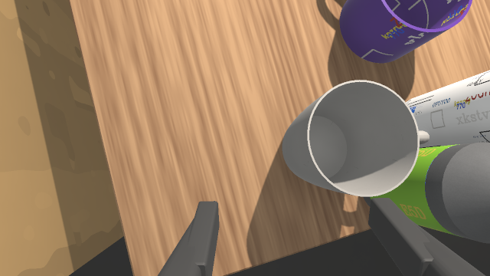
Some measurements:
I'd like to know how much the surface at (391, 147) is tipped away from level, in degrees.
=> 88 deg
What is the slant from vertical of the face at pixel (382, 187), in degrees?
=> 1 deg
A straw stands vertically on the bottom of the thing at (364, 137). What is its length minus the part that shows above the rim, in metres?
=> 0.101 metres
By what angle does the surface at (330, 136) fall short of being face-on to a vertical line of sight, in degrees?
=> 0 deg
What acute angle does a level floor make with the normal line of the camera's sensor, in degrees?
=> 82 deg
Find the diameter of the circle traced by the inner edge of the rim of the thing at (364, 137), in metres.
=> 0.079 metres
